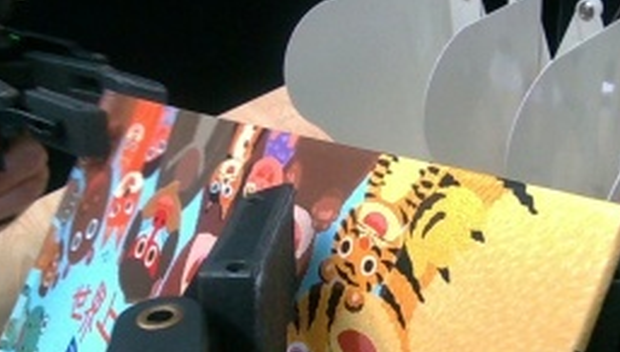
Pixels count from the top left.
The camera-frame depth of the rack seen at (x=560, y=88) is 241 mm.
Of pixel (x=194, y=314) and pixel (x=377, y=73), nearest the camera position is pixel (x=194, y=314).
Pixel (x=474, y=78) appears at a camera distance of 290 mm.
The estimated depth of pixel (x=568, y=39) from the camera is 293 mm.
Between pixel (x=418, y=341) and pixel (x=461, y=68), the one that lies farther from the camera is pixel (x=461, y=68).
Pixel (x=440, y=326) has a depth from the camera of 76 mm.
